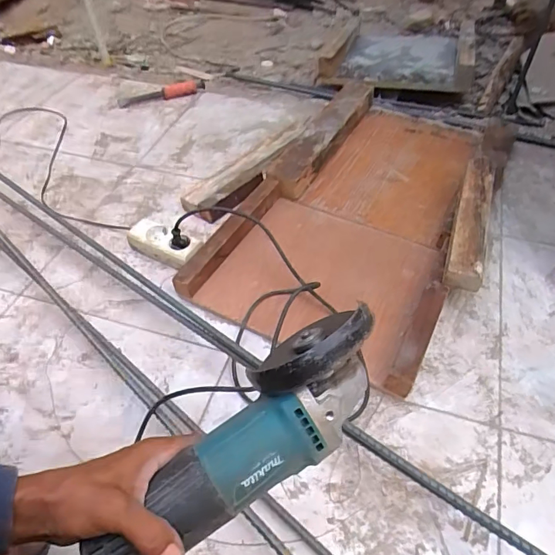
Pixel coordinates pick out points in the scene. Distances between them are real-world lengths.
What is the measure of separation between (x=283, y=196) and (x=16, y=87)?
3.221 ft

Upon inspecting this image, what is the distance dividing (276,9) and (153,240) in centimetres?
155.7

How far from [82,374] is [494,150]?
902 millimetres

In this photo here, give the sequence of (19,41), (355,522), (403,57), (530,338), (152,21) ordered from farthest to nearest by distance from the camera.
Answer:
(152,21), (19,41), (403,57), (530,338), (355,522)

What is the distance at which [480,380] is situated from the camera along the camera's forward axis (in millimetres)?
682

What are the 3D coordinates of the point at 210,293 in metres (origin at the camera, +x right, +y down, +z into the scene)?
(-0.115, 0.028, 0.784)

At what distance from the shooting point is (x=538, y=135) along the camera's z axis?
109.2 cm

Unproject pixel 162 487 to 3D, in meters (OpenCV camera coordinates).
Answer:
(-0.082, 0.150, 0.328)

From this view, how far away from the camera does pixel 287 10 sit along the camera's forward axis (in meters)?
1.965

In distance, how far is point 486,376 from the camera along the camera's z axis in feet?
2.249

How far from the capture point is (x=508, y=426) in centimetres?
63.1

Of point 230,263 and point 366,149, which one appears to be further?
point 366,149

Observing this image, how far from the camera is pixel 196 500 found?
32.4 centimetres

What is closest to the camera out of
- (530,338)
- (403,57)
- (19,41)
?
(530,338)

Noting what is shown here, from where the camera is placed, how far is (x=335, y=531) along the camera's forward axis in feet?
1.806

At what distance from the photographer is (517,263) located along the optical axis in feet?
2.732

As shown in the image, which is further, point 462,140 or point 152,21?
point 152,21

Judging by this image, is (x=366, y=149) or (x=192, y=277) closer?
(x=192, y=277)

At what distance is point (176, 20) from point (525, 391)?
1.954 metres

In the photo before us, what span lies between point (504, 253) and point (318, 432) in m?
0.659

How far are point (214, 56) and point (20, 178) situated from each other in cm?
82.7

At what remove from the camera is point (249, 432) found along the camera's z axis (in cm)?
34.3

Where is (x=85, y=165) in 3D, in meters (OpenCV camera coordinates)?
(-0.456, -0.267, 1.089)
